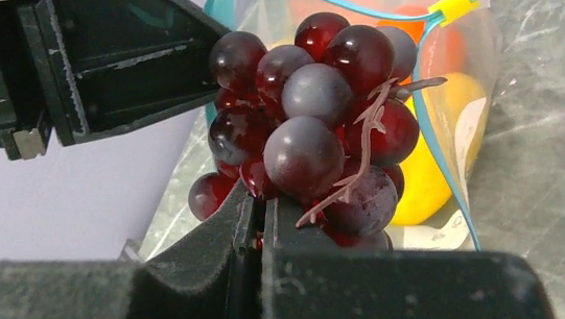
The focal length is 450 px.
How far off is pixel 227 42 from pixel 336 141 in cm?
6.0

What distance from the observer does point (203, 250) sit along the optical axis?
0.09 m

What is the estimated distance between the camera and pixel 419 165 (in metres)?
0.30

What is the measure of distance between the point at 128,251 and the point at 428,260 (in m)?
0.66

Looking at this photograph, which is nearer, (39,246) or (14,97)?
(14,97)

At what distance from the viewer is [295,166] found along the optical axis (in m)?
0.11

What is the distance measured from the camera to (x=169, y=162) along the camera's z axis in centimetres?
65.5

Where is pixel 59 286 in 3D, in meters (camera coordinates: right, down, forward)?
(-0.016, 0.009, 0.033)

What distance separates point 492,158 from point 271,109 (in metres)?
0.24

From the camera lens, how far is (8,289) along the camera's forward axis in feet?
0.11

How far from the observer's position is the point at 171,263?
7.8cm

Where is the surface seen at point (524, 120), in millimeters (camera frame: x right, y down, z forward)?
(174, -28, 321)

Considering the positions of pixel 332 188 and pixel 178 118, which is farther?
pixel 178 118

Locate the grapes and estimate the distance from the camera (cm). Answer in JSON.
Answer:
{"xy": [311, 123], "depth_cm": 11.2}

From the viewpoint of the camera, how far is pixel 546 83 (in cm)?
31.6

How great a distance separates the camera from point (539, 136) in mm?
311

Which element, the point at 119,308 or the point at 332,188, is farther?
the point at 332,188

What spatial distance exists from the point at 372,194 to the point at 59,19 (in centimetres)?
10.8
